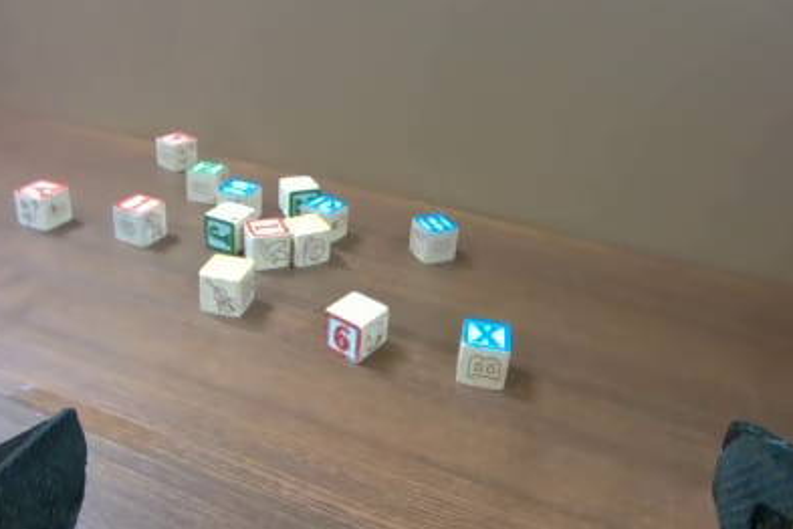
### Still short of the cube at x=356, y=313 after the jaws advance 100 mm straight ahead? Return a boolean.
True

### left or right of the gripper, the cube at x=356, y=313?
Left.

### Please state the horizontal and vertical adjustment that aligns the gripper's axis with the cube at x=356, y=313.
Left by 30 mm / down by 159 mm.

